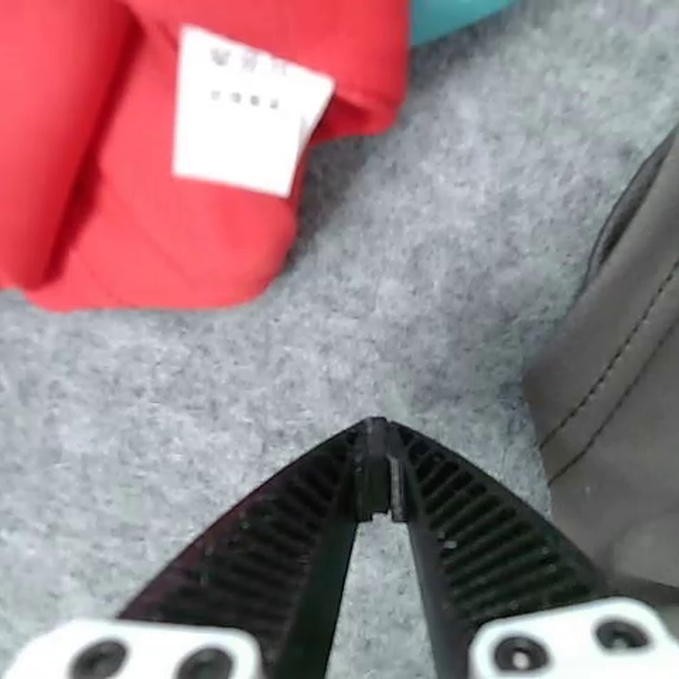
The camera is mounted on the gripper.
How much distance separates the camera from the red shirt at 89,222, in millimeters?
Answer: around 105 millimeters
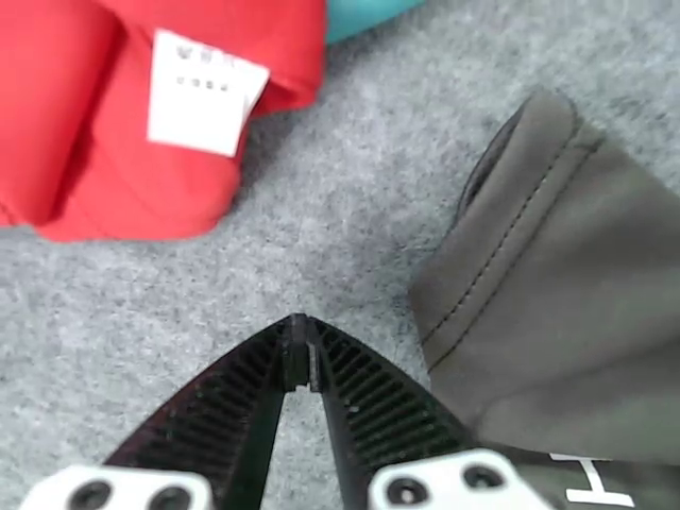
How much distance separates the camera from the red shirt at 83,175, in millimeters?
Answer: around 104 millimeters
